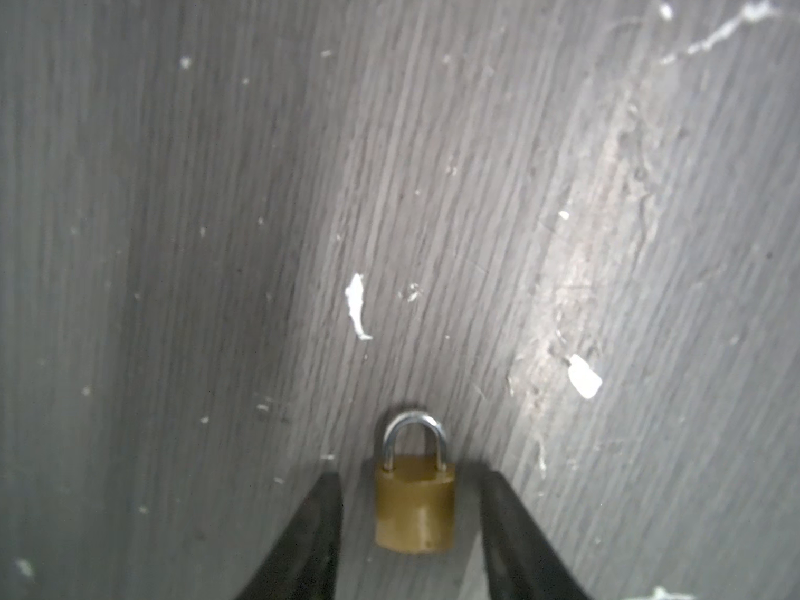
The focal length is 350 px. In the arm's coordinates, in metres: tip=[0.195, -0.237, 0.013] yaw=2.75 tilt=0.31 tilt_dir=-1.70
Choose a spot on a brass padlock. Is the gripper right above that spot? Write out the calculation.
Brass padlock: at (415, 482)
Going straight down, the gripper lands at: (406, 497)
Offset right in the image ≈ 0.003 m
Offset up in the image ≈ 0.008 m
Image right, in the arm's axes = (cos(yaw), sin(yaw)) = (cos(2.75), sin(2.75)) = (-0.924, 0.382)
Image up, in the arm's axes = (-sin(yaw), cos(yaw)) = (-0.382, -0.924)
Move = offset right × image right + offset up × image up = 0.003 × (-0.924, 0.382) + 0.008 × (-0.382, -0.924) = (-0.006, -0.006) m
Goal = tip + move = (0.195, -0.237) + (-0.006, -0.006) = (0.189, -0.243) m
Distance to move = √((-0.006)² + (-0.006)²) = 0.008 m
Lined up (within 0.02 m)? 0.008 < 0.02, so yes
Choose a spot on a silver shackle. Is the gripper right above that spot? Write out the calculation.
Silver shackle: at (408, 418)
Going straight down, the gripper lands at: (406, 497)
Offset right in the image ≈ 0.001 m
Offset up in the image ≈ 0.020 m
Image right, in the arm's axes = (cos(yaw), sin(yaw)) = (cos(2.75), sin(2.75)) = (-0.924, 0.382)
Image up, in the arm's axes = (-sin(yaw), cos(yaw)) = (-0.382, -0.924)
Move = offset right × image right + offset up × image up = 0.001 × (-0.924, 0.382) + 0.020 × (-0.382, -0.924) = (-0.009, -0.018) m
Goal = tip + move = (0.195, -0.237) + (-0.009, -0.018) = (0.186, -0.255) m
Distance to move = √((-0.009)² + (-0.018)²) = 0.02012 m
Lined up (within 0.02 m)? 0.02012 ≥ 0.02, so no
